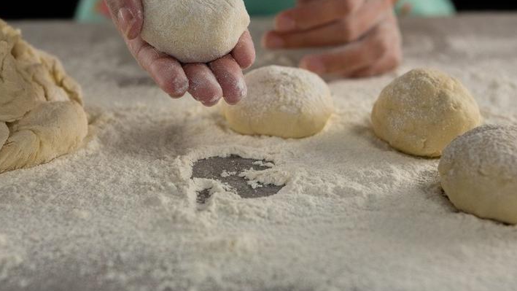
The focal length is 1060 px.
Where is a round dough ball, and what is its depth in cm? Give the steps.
Location: (281, 103)
Edges: (224, 110), (332, 98)
Size in pixels = √((332 − 224)² + (110 − 98)²) = 109 px
Physical size ≈ 7.6 cm
Depth = focal length × physical size ÷ size in pixels = 1060 × 7.6 ÷ 109 = 73.9 cm
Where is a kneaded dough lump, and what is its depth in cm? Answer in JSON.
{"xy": [515, 176], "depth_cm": 63.2}
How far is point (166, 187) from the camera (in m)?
0.68
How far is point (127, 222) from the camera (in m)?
0.64
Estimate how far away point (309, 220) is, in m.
0.64
